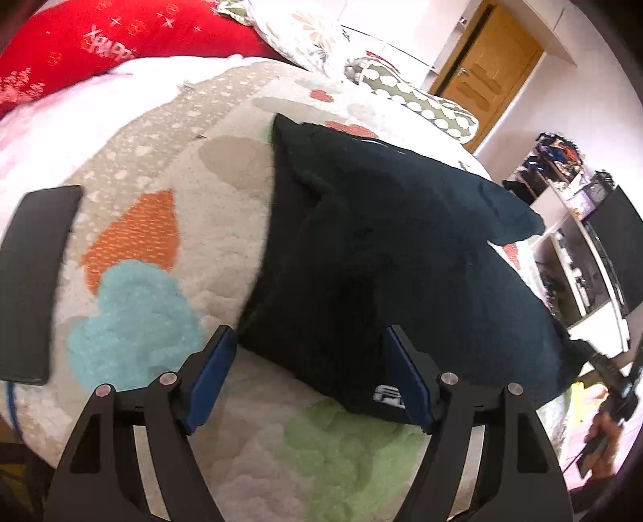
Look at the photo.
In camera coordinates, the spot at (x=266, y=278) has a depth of 14.8 centimetres.
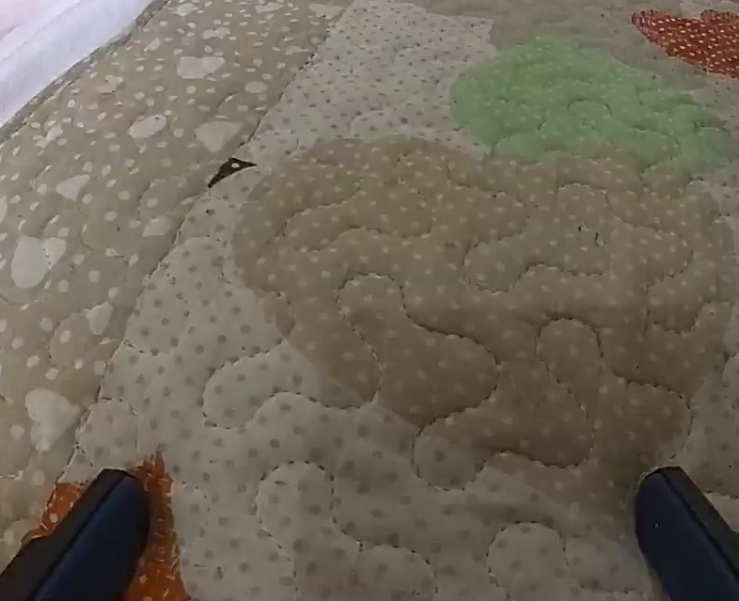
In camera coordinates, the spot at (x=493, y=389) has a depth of 11.3 centimetres.
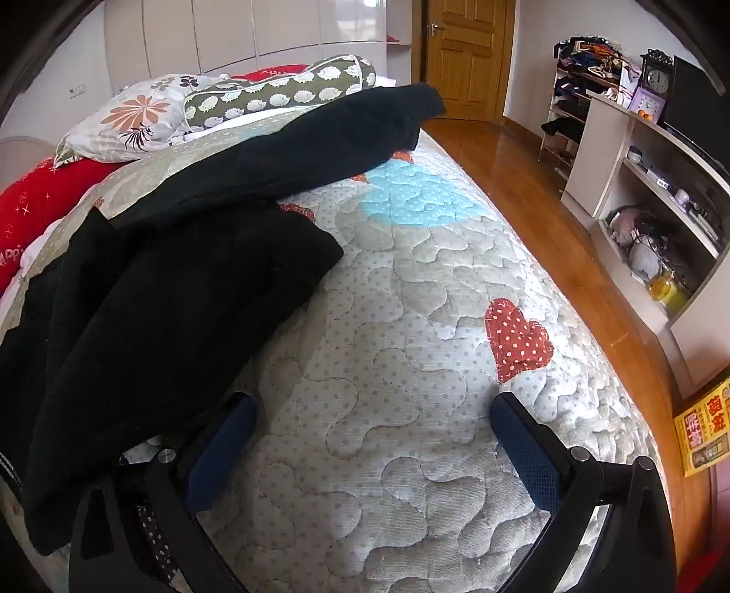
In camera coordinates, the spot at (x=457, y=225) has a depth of 17.0 centimetres.
